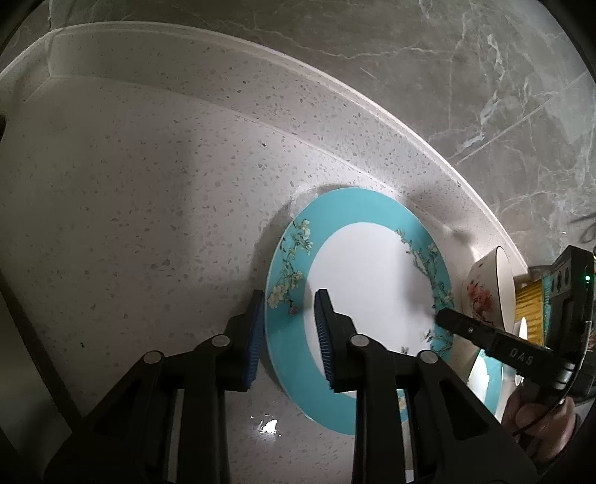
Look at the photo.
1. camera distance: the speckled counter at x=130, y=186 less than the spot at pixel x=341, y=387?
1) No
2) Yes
1)
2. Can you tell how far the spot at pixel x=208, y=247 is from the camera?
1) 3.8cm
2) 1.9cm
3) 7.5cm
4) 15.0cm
4)
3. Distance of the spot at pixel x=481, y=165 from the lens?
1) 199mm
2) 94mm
1)
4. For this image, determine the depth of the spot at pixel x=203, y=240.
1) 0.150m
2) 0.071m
1)
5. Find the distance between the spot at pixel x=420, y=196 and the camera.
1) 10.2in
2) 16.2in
1)
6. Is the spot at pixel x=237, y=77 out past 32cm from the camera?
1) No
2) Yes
1)
